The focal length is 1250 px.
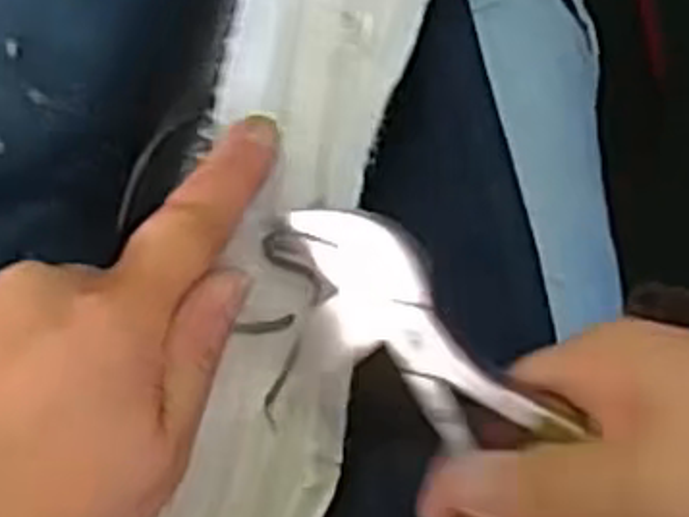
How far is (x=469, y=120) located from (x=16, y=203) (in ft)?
0.508

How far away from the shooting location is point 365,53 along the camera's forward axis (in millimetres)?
407

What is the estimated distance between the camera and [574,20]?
0.492 meters

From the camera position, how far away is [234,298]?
35.8cm

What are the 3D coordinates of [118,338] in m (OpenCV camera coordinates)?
(-0.060, 0.021, 0.328)

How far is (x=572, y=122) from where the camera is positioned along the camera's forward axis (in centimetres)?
46.2

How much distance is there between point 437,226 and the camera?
0.412 metres

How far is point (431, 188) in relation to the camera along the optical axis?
1.368 ft

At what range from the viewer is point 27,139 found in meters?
0.412

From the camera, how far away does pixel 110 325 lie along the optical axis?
0.328m

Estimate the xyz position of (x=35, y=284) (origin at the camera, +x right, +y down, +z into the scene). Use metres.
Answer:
(-0.084, 0.007, 0.334)

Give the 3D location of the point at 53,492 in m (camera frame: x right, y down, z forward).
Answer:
(-0.074, 0.060, 0.315)

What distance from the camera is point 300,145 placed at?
39.4 cm

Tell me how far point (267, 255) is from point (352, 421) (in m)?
0.063

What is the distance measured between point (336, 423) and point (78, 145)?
0.436 ft
